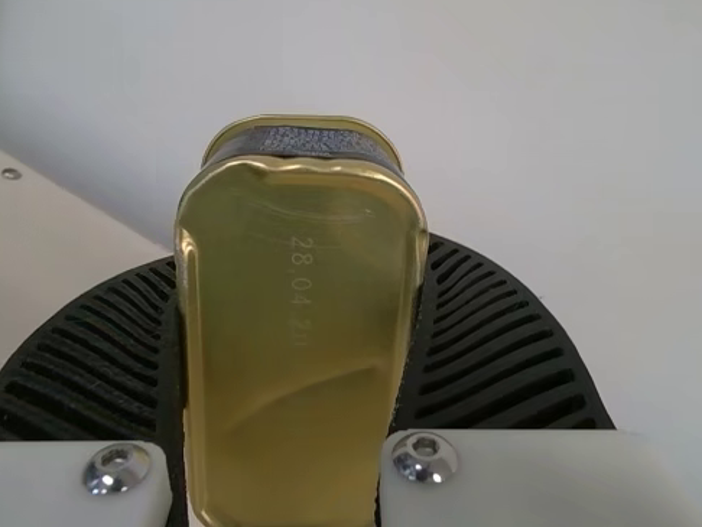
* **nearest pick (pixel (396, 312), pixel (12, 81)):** pixel (396, 312)
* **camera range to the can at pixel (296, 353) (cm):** 10.5
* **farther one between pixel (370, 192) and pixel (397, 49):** pixel (397, 49)
